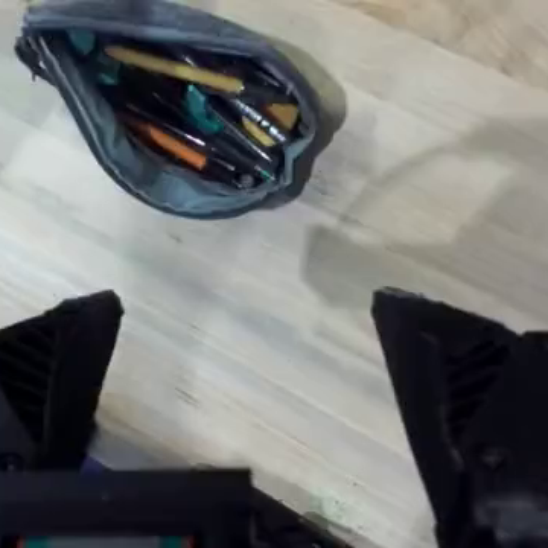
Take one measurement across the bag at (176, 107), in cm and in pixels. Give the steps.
Physical size ≈ 22.3 cm
Edge pixels: (19, 40), (310, 165)
Apparent size = √((310 − 19)² + (165 − 40)²) = 317 px
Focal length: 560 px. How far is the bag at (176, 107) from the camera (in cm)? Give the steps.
Distance from the camera = focal length × physical size / apparent size = 560 × 22.3 / 317 = 39.4 cm
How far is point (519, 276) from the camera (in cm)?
38.8
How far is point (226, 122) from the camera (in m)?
0.395
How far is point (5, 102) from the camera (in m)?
0.489
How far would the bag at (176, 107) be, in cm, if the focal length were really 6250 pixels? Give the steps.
Distance from the camera = focal length × physical size / apparent size = 6250 × 22.3 / 317 = 439.7 cm
